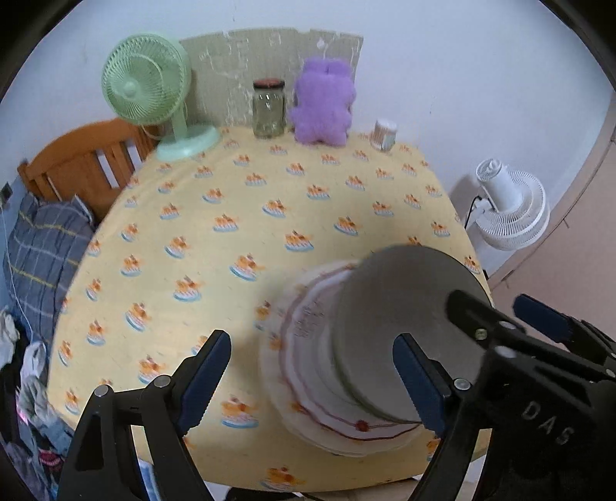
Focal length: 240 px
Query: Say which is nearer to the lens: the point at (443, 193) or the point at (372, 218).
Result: The point at (372, 218).
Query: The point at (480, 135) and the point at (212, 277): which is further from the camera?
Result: The point at (480, 135).
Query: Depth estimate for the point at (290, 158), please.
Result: 0.449 meters.
